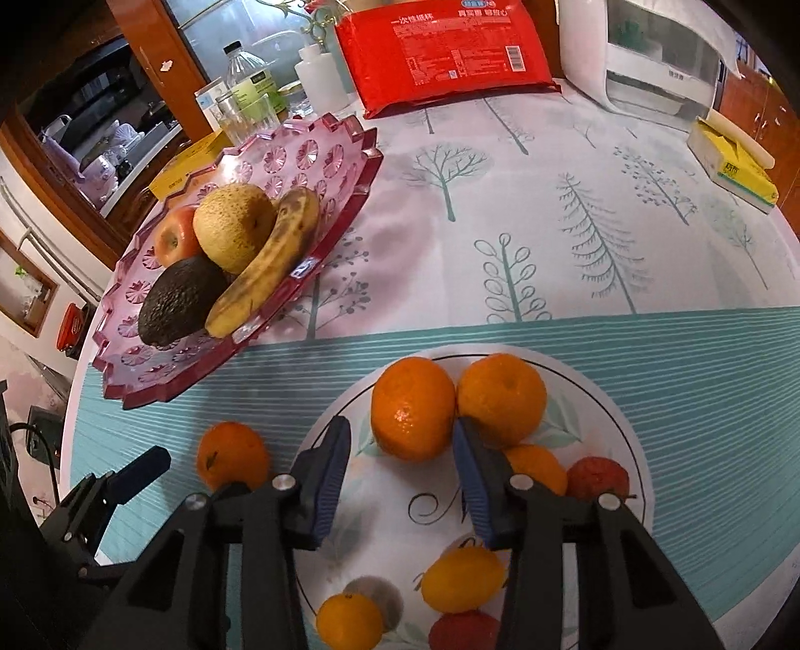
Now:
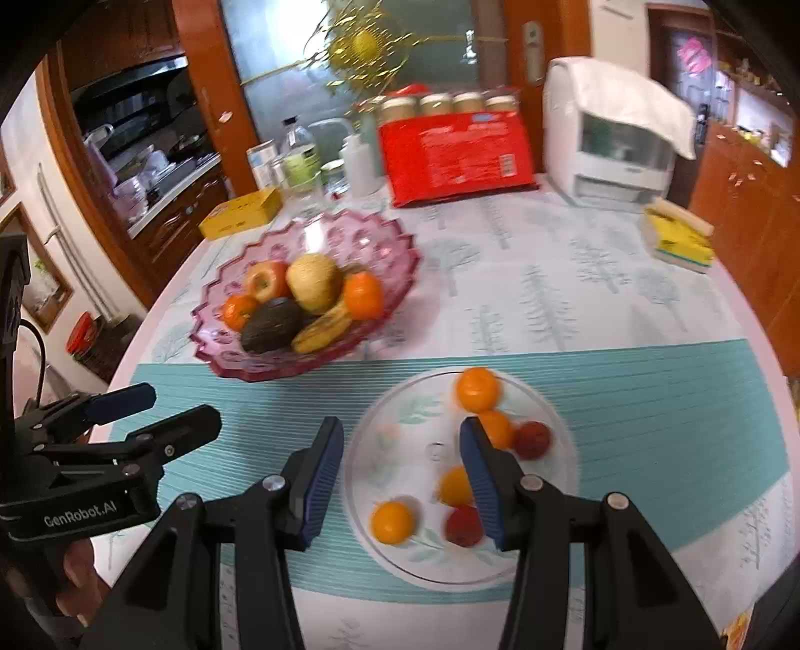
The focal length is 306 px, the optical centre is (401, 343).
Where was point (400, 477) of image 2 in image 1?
[365, 548]
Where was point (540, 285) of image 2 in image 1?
[586, 203]
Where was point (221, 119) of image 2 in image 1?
[162, 69]
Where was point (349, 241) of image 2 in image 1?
[293, 162]
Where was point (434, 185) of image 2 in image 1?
[417, 82]
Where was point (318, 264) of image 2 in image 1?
[227, 198]
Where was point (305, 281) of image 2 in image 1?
[210, 227]
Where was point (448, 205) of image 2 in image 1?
[440, 108]
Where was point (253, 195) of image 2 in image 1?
[204, 139]
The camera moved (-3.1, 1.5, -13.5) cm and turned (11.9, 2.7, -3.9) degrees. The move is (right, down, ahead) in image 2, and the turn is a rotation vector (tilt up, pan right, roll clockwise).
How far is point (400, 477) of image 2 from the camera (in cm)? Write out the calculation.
Match in image 1: (365, 548)
Lens distortion: too large to triangulate
Depth by eye ≈ 24.0 cm
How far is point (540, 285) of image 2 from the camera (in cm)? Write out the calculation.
Match in image 1: (586, 203)
Lens distortion: too large to triangulate
Depth by eye ≈ 35.6 cm
